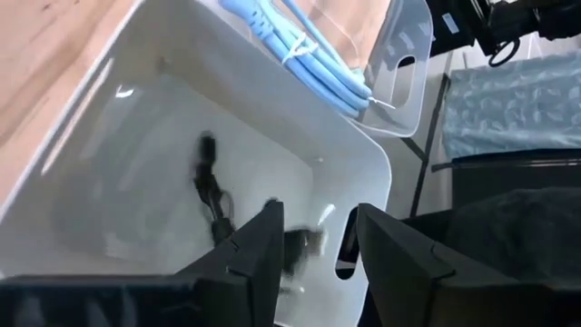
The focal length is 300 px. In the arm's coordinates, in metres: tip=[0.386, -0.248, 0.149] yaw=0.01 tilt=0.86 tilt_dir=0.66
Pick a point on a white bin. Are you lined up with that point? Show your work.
White bin: at (102, 213)
Going straight down, the gripper lands at: (180, 211)
Gap right in the image ≈ -0.046 m
Gap up in the image ≈ -0.001 m
Image right, in the arm's axes = (cos(yaw), sin(yaw)) = (cos(0.01), sin(0.01)) = (1.000, 0.010)
Image up, in the arm's axes = (-sin(yaw), cos(yaw)) = (-0.010, 1.000)
Move = gap right × image right + gap up × image up = -0.046 × (1.000, 0.010) + (-0.001) × (-0.010, 1.000) = (-0.046, -0.001) m
Goal = tip + move = (0.386, -0.248) + (-0.046, -0.001) = (0.340, -0.249) m
Distance to move = √((-0.046)² + (-0.001)²) = 0.046 m
Lined up (within 0.02 m)? 0.046 ≥ 0.02, so no
